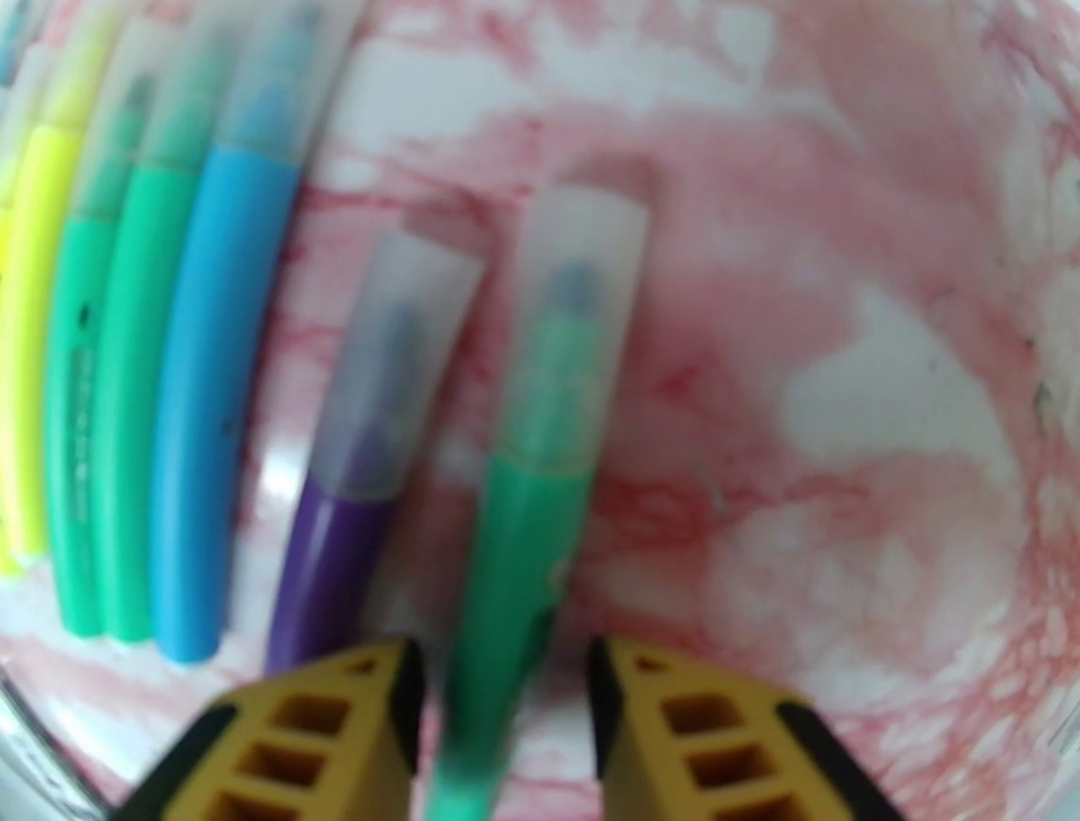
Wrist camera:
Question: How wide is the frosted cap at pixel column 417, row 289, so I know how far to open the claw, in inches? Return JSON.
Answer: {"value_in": 0.6}

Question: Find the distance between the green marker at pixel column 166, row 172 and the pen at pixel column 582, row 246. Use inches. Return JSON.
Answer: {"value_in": 2.5}

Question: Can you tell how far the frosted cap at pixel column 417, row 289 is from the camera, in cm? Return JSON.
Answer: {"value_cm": 7.4}

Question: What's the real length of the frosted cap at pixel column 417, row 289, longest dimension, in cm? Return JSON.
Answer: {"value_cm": 3.8}

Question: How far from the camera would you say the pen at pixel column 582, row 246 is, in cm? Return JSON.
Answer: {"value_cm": 7.7}

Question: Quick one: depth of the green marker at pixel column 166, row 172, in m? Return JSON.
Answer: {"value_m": 0.069}

